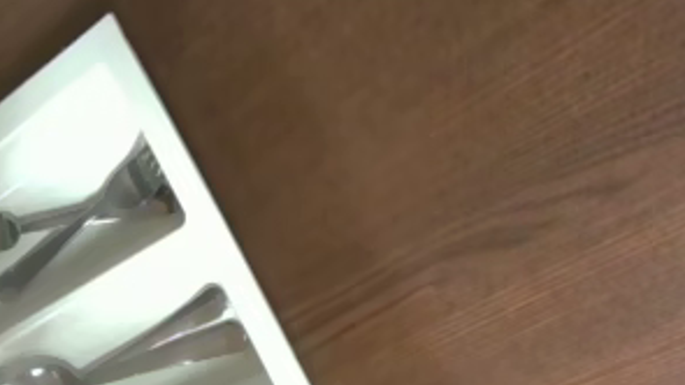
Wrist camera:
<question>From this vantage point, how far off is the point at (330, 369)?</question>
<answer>The depth is 0.422 m.</answer>
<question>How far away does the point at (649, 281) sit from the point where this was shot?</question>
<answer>I'd estimate 0.360 m.</answer>
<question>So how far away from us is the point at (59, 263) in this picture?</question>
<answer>Roughly 0.461 m.</answer>
